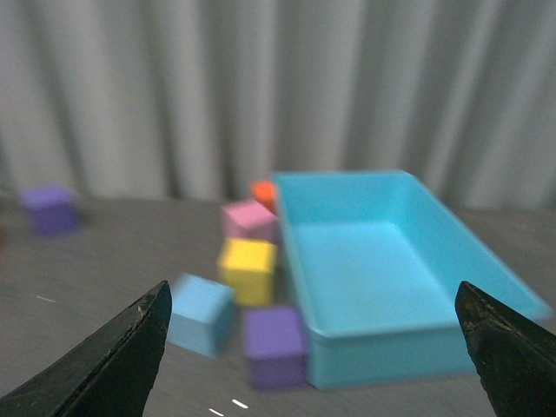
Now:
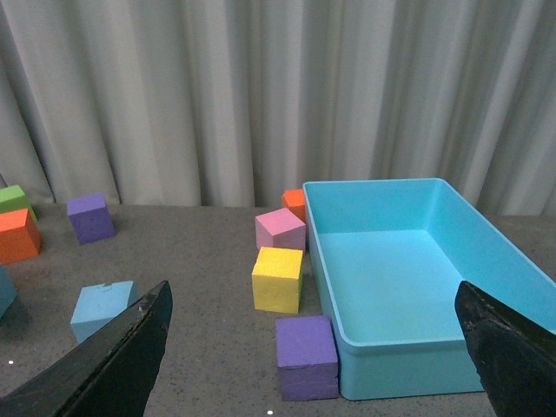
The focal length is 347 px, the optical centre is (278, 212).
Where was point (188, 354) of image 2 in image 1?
hidden
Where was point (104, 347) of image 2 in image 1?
on the gripper
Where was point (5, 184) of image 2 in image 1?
out of view
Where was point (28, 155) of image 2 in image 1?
out of view
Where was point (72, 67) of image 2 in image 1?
out of view
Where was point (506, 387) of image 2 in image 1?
on the gripper
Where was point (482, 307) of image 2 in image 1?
on the gripper
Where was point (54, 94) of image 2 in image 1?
out of view
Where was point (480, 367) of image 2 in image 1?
on the gripper
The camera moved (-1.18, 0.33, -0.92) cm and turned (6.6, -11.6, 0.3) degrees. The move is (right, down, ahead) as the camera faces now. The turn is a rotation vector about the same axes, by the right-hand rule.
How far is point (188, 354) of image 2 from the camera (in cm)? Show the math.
In image 1: hidden, so can't triangulate
Depth by eye ~ 40.4 cm
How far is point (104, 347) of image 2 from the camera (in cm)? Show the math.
In image 1: it moves with the camera, so can't triangulate
Depth by eye ~ 7.1 cm
